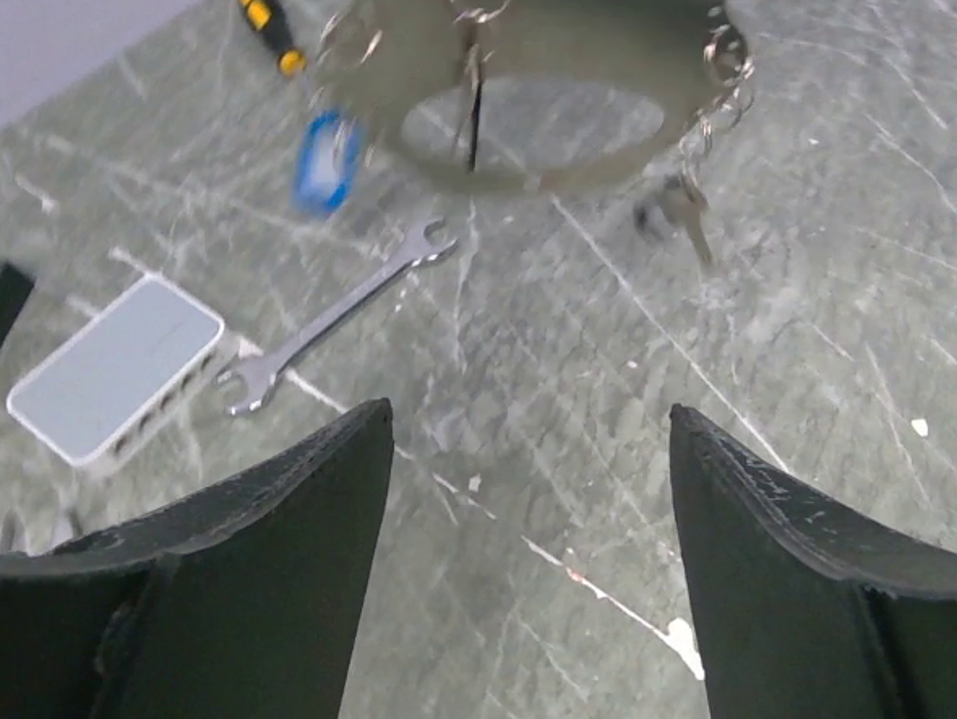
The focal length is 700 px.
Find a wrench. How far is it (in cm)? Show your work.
Location: (257, 369)
Opposite edges: (243, 388), (432, 244)
Apparent span = sqrt((432 - 243)**2 + (388 - 244)**2) = 238 px
Physical span ~ 14.0 cm
Distance = focal length * physical span / apparent span = 700 * 14.0 / 238 = 41.2 cm
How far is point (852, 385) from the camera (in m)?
0.396
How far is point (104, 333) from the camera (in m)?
0.391
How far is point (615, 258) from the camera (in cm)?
44.2
